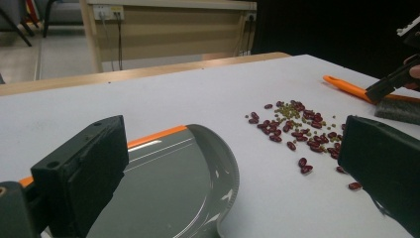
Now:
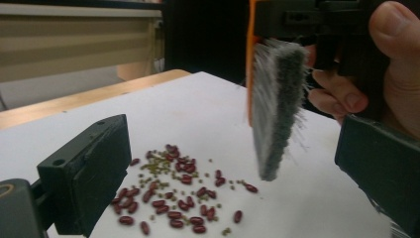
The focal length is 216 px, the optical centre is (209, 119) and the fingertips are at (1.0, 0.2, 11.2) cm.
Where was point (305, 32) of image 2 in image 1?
out of view
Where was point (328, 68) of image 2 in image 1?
out of view
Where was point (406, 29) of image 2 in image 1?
out of view
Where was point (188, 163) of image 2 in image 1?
[315, 114]
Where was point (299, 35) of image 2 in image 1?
out of view
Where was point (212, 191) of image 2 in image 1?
[342, 136]
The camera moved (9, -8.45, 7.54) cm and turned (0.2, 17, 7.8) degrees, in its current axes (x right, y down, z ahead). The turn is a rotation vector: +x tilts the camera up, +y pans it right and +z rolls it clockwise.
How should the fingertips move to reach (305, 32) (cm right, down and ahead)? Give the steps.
In image 1: out of view, so can't triangulate
Depth by eye ≈ 14.5 cm
Right of the camera = (x - centre x) * depth / focal length = (305 - 209) * 14.5 / 216 = 6.4 cm
Down from the camera = (y - centre y) * depth / focal length = (32 - 119) * 14.5 / 216 = -5.8 cm
Offset = (right, down, depth) - fingertips = (6.4, -5.8, 14.5) - (1.0, 0.2, 11.2) = (5.4, -6.0, 3.3) cm
Would the fingertips close on that exact spot? no
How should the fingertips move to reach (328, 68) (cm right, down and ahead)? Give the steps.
In image 1: out of view, so can't triangulate
Depth by eye ≈ 19.0 cm
Right of the camera = (x - centre x) * depth / focal length = (328 - 209) * 19.0 / 216 = 10.5 cm
Down from the camera = (y - centre y) * depth / focal length = (68 - 119) * 19.0 / 216 = -4.5 cm
Offset = (right, down, depth) - fingertips = (10.5, -4.5, 19.0) - (1.0, 0.2, 11.2) = (9.5, -4.7, 7.8) cm
Would the fingertips close on that exact spot? no
